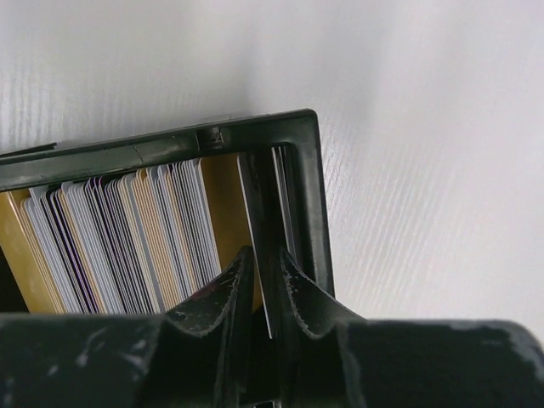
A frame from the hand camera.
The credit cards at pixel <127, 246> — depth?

14.2 cm.

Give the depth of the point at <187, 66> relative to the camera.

16.7 cm.

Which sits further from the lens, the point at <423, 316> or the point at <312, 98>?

The point at <423, 316>.

